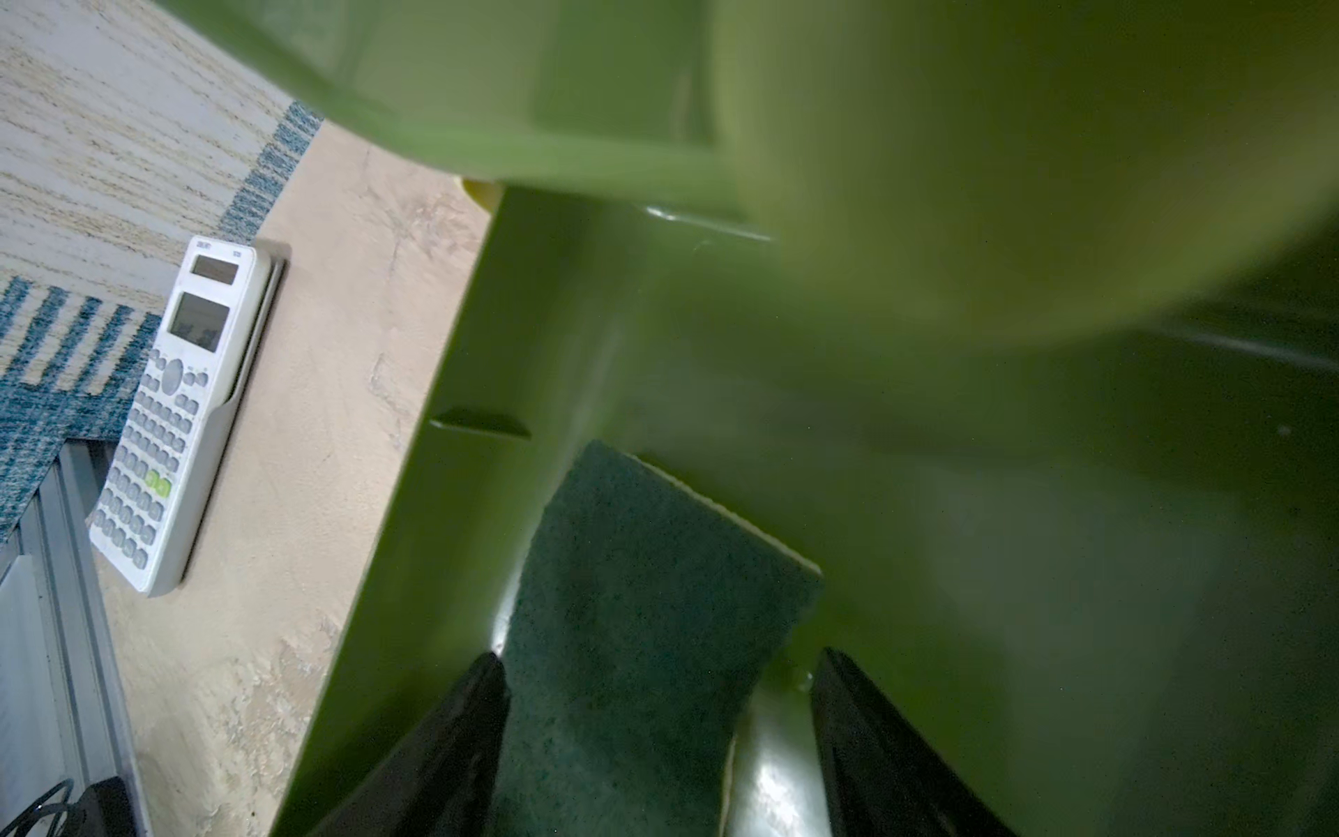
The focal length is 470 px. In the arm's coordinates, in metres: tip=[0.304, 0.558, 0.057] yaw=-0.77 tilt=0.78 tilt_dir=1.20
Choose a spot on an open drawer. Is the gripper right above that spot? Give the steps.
Open drawer: pixel (427, 549)
Where the gripper would land: (695, 659)
Gap right in the picture ≈ -0.072 m
Gap up in the picture ≈ 0.023 m
Picture right, in the arm's axes = (cos(yaw), sin(yaw)) = (cos(-0.77), sin(-0.77)) = (0.718, -0.696)
Picture up, in the arm's axes = (-sin(yaw), cos(yaw)) = (0.696, 0.718)
Move = gap right × picture right + gap up × picture up = -0.072 × (0.718, -0.696) + 0.023 × (0.696, 0.718) = (-0.036, 0.067) m
New position = tip + move = (0.304, 0.558) + (-0.036, 0.067) = (0.268, 0.625) m
Length of the move = √((-0.036)² + 0.067²) = 0.076 m
Lined up (within 0.02 m)? 0.076 ≥ 0.02, so no
